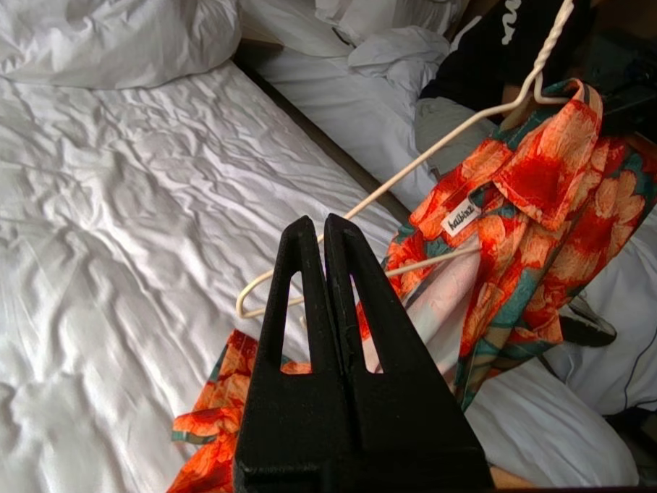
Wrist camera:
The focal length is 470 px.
Prompt: which one closer to camera, pixel 88,37 or pixel 100,410?
Response: Pixel 100,410.

Prompt: Does the gap between the lens and pixel 391,105 exceed 100in? Answer yes or no.
Response: No.

Prompt: How far into the scene is pixel 504,181, counting from the camera in inches?
Response: ~12.9in.

Prompt: Who is nearer to the camera, pixel 322,61 or pixel 540,384?
Response: Pixel 540,384.

